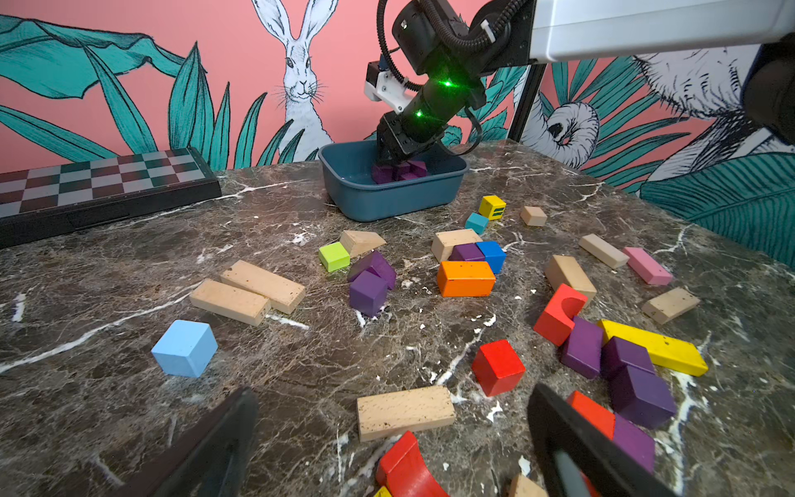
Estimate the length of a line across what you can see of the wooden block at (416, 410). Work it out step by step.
Actual size ≈ 7.4 cm
Opposite edges: (358, 420), (452, 405)
Size in the image = √((452 - 358)² + (420 - 405)²) = 95 px
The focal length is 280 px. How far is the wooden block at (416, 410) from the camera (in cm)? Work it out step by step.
Distance from the camera = focal length · actual size / size in the image = 280 · 7.4 / 95 = 21.8 cm
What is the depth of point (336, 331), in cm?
27.6
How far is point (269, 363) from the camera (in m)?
0.24
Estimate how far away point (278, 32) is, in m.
0.48
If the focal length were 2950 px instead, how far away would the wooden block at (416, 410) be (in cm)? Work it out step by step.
Distance from the camera = focal length · actual size / size in the image = 2950 · 7.4 / 95 = 229.8 cm
